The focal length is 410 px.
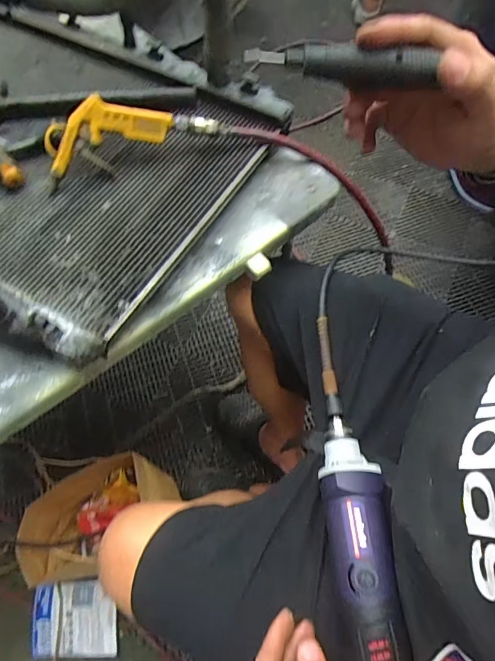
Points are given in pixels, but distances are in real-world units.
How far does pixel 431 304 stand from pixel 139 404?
2.588 ft

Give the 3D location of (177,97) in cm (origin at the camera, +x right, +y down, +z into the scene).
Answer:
(-9.8, -32.7, 57.1)

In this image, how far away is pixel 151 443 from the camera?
3.336 ft

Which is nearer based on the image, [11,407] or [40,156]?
[11,407]

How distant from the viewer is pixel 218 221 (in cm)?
51.3

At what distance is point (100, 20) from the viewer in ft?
1.92

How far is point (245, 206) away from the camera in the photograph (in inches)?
20.77

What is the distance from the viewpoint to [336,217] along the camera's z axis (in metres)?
0.61

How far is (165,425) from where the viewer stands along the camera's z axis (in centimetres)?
104.3

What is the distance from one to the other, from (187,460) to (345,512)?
2.216 feet

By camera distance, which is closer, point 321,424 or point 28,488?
point 321,424

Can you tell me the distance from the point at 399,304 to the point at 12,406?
45.5 centimetres

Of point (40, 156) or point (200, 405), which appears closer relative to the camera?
point (40, 156)

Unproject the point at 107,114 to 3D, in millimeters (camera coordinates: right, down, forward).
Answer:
(-165, -254, 479)

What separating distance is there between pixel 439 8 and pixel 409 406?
7.426ft

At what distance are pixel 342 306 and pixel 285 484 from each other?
22.0cm

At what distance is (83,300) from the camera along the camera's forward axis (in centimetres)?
43.8

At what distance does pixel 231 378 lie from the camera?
1105mm

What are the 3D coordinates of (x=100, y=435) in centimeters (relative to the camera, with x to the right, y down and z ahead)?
(-37.1, 26.4, 102.6)

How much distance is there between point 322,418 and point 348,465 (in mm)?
88

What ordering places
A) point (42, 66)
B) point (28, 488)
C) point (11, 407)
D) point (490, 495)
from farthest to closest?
point (28, 488) > point (42, 66) > point (11, 407) > point (490, 495)

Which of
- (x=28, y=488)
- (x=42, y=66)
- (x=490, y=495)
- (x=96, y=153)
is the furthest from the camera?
(x=28, y=488)

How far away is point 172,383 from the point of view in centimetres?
110.0
